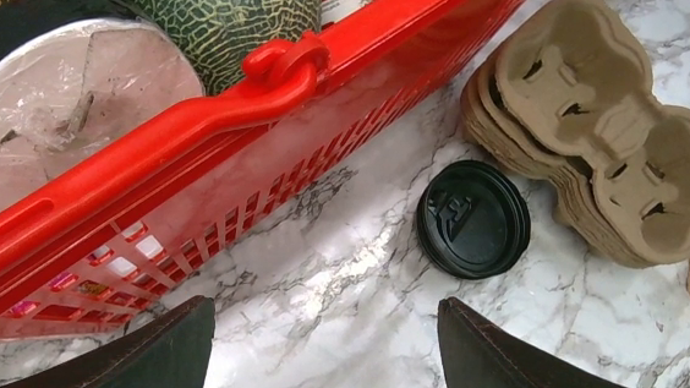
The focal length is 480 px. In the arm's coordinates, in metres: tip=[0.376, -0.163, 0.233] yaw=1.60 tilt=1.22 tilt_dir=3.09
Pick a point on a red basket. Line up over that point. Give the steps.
Red basket: at (116, 230)
Where the gripper would land: (279, 371)
Offset right in the picture ~ -0.061 m
Offset up in the picture ~ 0.019 m
Picture right, in the arm's axes = (cos(yaw), sin(yaw)) = (cos(1.60), sin(1.60)) = (-0.029, 1.000)
Picture up, in the arm's axes = (-sin(yaw), cos(yaw)) = (-1.000, -0.029)
Move = offset right * picture right + offset up * picture up = -0.061 * (-0.029, 1.000) + 0.019 * (-1.000, -0.029) = (-0.017, -0.062) m
Goal = tip + move = (0.376, -0.163) + (-0.017, -0.062) = (0.359, -0.225) m
Length of the move = sqrt((-0.017)**2 + (-0.062)**2) = 0.064 m
Lined up before moving (within 0.02 m)? 0.064 >= 0.02, so no
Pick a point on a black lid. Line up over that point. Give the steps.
Black lid: at (472, 223)
Where the gripper would land: (279, 371)
Offset right in the picture ~ 0.147 m
Offset up in the picture ~ 0.114 m
Picture right, in the arm's axes = (cos(yaw), sin(yaw)) = (cos(1.60), sin(1.60)) = (-0.029, 1.000)
Picture up, in the arm's axes = (-sin(yaw), cos(yaw)) = (-1.000, -0.029)
Move = offset right * picture right + offset up * picture up = 0.147 * (-0.029, 1.000) + 0.114 * (-1.000, -0.029) = (-0.118, 0.144) m
Goal = tip + move = (0.376, -0.163) + (-0.118, 0.144) = (0.258, -0.019) m
Length of the move = sqrt((-0.118)**2 + 0.144**2) = 0.186 m
Lined up before moving (within 0.02 m)? 0.186 >= 0.02, so no
